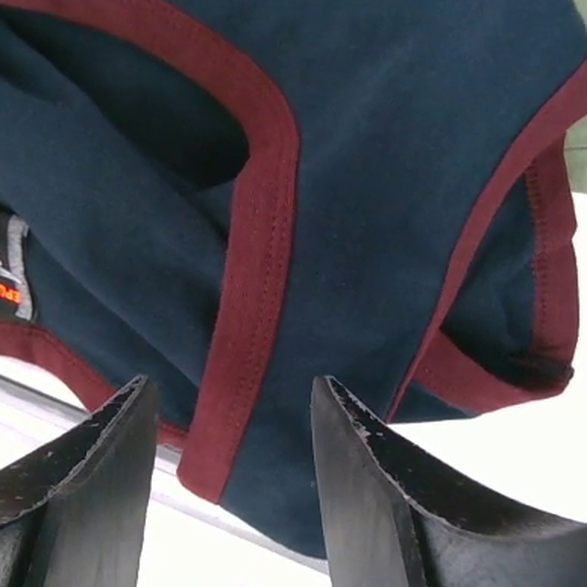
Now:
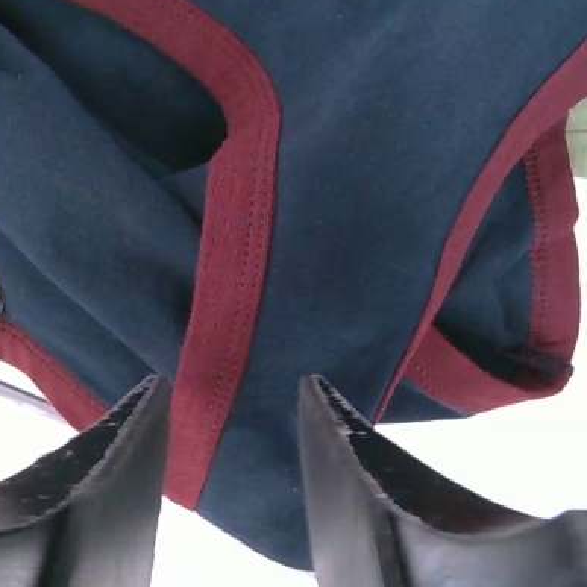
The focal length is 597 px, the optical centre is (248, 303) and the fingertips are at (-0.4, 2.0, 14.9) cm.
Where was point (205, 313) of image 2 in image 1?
[230, 318]
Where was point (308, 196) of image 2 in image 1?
[325, 211]
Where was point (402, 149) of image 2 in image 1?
[411, 168]
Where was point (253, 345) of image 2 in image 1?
[275, 348]
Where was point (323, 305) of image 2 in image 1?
[339, 312]
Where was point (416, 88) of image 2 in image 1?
[423, 113]
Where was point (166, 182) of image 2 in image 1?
[193, 199]
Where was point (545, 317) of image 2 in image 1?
[546, 323]
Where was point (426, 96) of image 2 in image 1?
[433, 120]
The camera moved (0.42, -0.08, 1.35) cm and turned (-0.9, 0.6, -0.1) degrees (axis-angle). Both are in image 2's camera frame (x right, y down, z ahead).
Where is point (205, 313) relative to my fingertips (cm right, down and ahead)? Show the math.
In image 1: (230, 318)
Lens distortion: small
With the camera's turn undone = (230, 318) rotated by (0.9, -0.6, 0.1) degrees = (224, 309)
Disparity in x = 224 − 205 = 19 px
Pixels from centre = 224 − 248 = -24 px
Depth = (focal length × move right − pixels from centre × move ahead) / disparity = (597 × 0.42 − (-24) × 1.35) / 19 = (250.74 − (-32.4)) / 19 = 283.14 / 19 = 14.9 cm
Right of the camera = (x − centre x) × depth / focal length = (205 − 248) × 14.9 / 597 = -1.1 cm
Down from the camera = (y − centre y) × depth / focal length = (313 − 303) × 14.9 / 597 = 0.2 cm
Offset = (right, down, depth) − fingertips = (-1.1, 0.2, 14.9) − (-0.4, 2.0, 14.9) = (-0.7, -1.8, 0.0) cm
Between the fingers? maybe
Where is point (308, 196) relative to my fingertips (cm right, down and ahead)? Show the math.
In image 1: (325, 211)
Lens distortion: small
With the camera's turn undone = (325, 211) rotated by (0.9, -0.6, 0.1) degrees = (319, 202)
Disparity in x = 319 − 308 = 11 px
Pixels from centre = 319 − 248 = 71 px
Depth = (focal length × move right − pixels from centre × move ahead) / disparity = (597 × 0.42 − 71 × 1.35) / 11 = (250.74 − 95.85) / 11 = 154.89 / 11 = 14.1 cm
Right of the camera = (x − centre x) × depth / focal length = (308 − 248) × 14.1 / 597 = 1.4 cm
Down from the camera = (y − centre y) × depth / focal length = (196 − 303) × 14.1 / 597 = -2.5 cm
Offset = (right, down, depth) − fingertips = (1.4, -2.5, 14.1) − (-0.4, 2.0, 14.9) = (1.8, -4.5, -0.8) cm
Between the fingers? no
